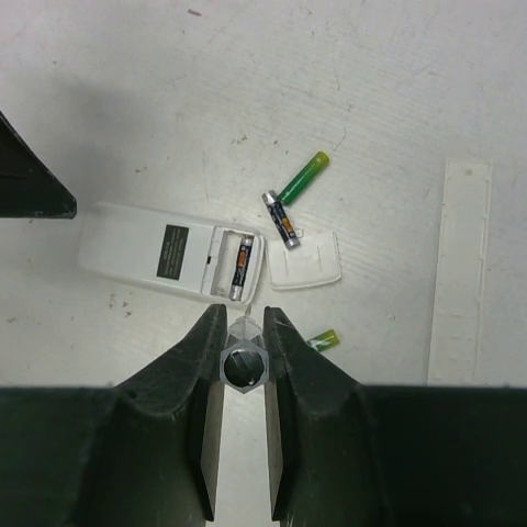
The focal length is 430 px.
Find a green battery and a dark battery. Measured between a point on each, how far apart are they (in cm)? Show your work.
Green battery: at (314, 167), depth ≈ 29.3 cm
Dark battery: at (275, 208), depth ≈ 29.5 cm
Offset across the image ≈ 3.8 cm
Depth offset = 29.5 - 29.3 = 0.2 cm
Straight-line distance = sqrt(offset across the image^2 + depth offset^2) = sqrt(3.8^2 + 0.2^2) = 3.8 cm
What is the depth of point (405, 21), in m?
0.300
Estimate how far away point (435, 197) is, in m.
0.283
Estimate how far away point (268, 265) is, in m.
0.299
